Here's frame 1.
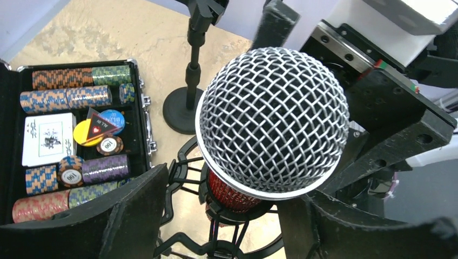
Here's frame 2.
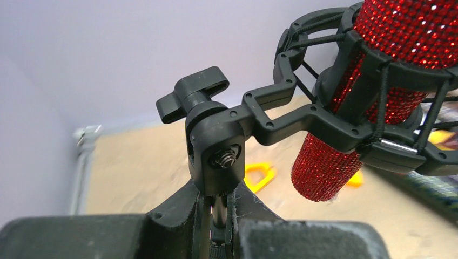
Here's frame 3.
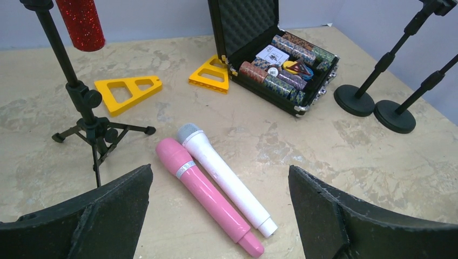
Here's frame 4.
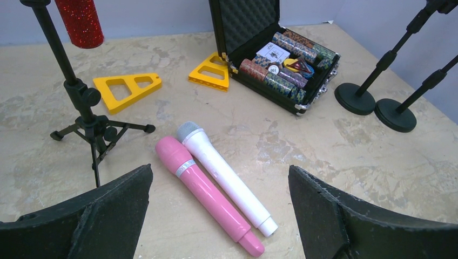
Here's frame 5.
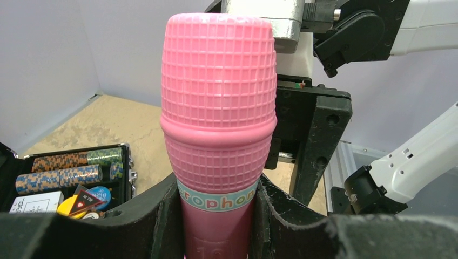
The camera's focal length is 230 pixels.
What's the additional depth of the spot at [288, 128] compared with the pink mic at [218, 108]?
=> 3.8 inches
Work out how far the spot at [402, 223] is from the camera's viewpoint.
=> 1.3 inches
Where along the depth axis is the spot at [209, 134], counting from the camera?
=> 3.0 inches
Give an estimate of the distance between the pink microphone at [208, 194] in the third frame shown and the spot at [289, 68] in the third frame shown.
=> 16.6 inches
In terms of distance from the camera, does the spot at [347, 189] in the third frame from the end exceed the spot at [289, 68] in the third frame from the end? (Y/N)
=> N
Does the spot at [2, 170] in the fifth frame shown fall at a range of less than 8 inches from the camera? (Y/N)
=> N
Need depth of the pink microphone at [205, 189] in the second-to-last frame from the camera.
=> 14.0 inches
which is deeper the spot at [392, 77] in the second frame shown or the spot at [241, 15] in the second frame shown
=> the spot at [241, 15] in the second frame shown
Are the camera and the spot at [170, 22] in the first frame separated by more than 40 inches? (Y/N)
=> N
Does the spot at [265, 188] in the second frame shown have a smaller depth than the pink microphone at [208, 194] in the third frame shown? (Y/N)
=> N
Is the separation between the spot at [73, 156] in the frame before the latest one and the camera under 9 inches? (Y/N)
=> N
